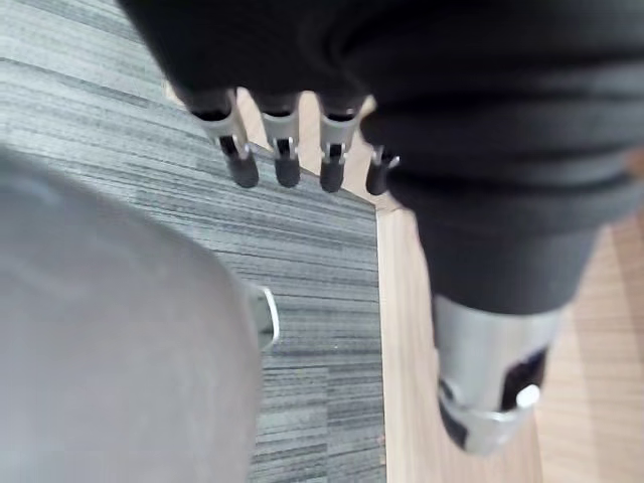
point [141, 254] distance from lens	68 mm
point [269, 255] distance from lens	514 mm
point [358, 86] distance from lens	57 mm
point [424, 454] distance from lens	493 mm
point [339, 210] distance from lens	603 mm
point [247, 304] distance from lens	104 mm
